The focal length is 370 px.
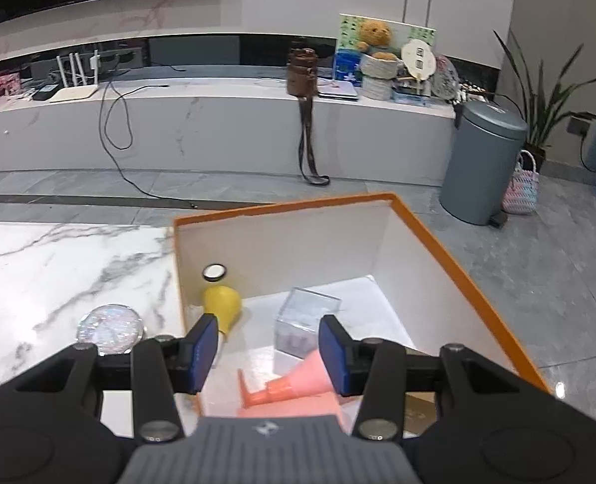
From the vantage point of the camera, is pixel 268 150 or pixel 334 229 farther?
pixel 268 150

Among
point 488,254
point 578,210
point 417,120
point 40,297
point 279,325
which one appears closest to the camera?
point 279,325

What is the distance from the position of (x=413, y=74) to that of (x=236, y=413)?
53.26 inches

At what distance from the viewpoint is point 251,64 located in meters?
1.402

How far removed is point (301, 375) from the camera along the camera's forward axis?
0.288 m

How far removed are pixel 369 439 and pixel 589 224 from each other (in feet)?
6.297

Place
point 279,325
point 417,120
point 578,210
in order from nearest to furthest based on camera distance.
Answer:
point 279,325 → point 417,120 → point 578,210

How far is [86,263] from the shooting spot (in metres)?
0.417

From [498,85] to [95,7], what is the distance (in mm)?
1763

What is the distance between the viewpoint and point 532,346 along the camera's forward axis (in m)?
0.859

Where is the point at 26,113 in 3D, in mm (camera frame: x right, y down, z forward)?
(-1091, -522, 1155)

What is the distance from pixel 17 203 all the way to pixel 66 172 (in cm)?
26.3

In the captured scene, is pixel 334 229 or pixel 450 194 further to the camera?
pixel 450 194

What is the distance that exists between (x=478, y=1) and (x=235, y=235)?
59.50 inches

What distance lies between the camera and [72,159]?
4.279 feet

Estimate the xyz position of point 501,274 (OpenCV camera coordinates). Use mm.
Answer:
(660, 105, 1078)

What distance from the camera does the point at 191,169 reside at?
1.369 m

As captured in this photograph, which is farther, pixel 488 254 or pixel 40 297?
pixel 488 254

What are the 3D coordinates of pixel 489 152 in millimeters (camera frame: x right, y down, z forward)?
(638, -292, 1097)

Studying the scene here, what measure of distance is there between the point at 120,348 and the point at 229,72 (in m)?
1.383

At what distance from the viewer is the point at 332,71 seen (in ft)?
4.576

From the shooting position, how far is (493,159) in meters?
1.107

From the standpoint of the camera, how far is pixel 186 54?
53.32 inches
